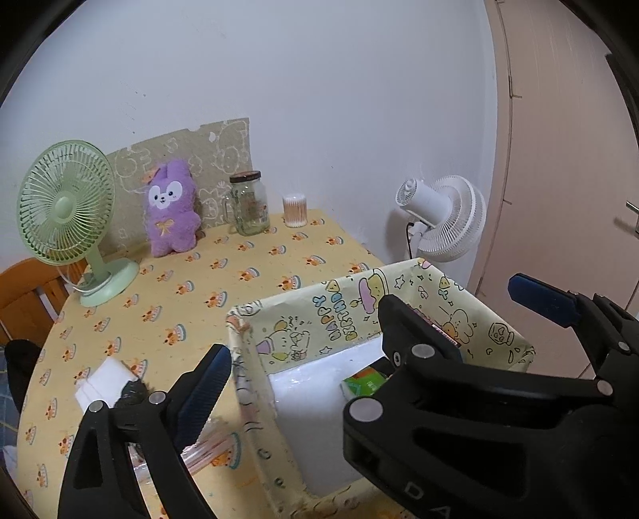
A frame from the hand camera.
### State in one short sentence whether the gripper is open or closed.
The gripper is open, with its jaws spread wide apart.

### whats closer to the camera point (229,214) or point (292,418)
point (292,418)

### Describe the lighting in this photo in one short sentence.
The scene is evenly and fairly brightly lit.

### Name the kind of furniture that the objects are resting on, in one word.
Table

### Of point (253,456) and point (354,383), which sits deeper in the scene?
point (354,383)

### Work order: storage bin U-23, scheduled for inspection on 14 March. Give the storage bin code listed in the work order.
U-23

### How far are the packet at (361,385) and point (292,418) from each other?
about 0.066 m

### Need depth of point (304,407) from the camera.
about 0.196 m

